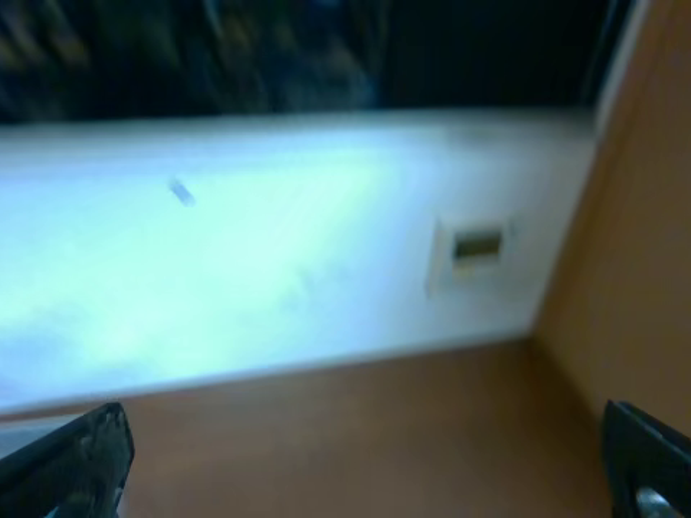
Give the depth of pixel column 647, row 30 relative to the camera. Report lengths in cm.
Roughly 55.9 cm from the viewpoint.
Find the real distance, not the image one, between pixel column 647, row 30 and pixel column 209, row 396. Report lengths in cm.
Around 77.6 cm, point to point.
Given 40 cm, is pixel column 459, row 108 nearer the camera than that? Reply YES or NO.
NO.
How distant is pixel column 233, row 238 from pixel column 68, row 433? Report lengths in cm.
Around 53.4 cm, point to point.
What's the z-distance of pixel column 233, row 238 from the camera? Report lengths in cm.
Pixel column 233, row 238 sits about 60.2 cm away.
